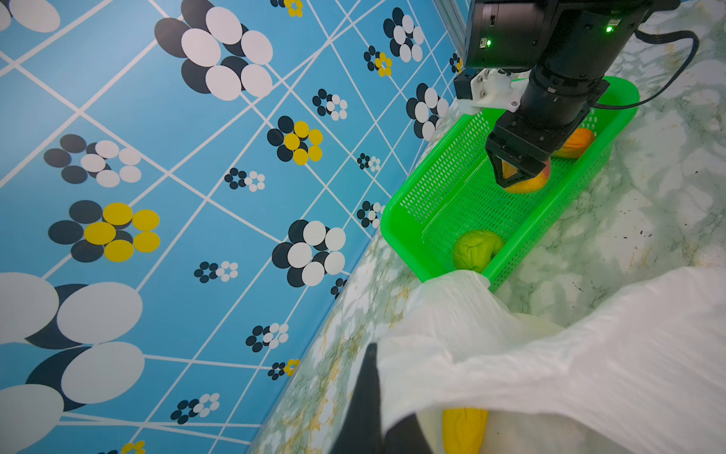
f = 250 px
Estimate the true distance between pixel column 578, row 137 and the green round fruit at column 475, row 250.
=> 234mm
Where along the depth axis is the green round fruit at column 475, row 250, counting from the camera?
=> 365mm
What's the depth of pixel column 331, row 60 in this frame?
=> 568mm
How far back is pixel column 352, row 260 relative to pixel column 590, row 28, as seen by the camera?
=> 478mm
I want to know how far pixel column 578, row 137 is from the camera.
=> 393mm
